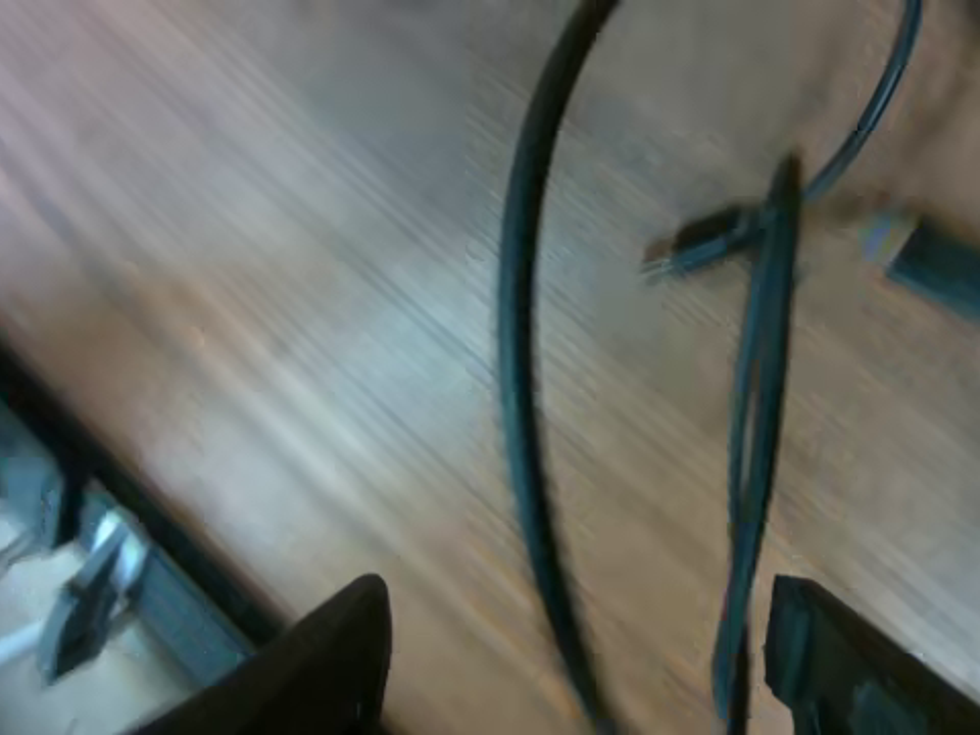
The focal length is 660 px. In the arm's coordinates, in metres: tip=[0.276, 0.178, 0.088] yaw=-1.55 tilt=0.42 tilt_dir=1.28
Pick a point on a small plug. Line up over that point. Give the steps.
Small plug: pixel (715, 235)
Where the gripper would land: (736, 392)
Offset right in the image ≈ -0.009 m
Offset up in the image ≈ 0.043 m
Image right, in the arm's axes = (cos(yaw), sin(yaw)) = (cos(-1.55), sin(-1.55)) = (0.021, -1.000)
Image up, in the arm's axes = (-sin(yaw), cos(yaw)) = (1.000, 0.021)
Move = offset right × image right + offset up × image up = -0.009 × (0.021, -1.000) + 0.043 × (1.000, 0.021) = (0.043, 0.010) m
Goal = tip + move = (0.276, 0.178) + (0.043, 0.010) = (0.319, 0.188) m
Distance to move = √(0.043² + 0.010²) = 0.044 m
Lined up to begin with (within 0.02 m)? 0.044 ≥ 0.02, so no
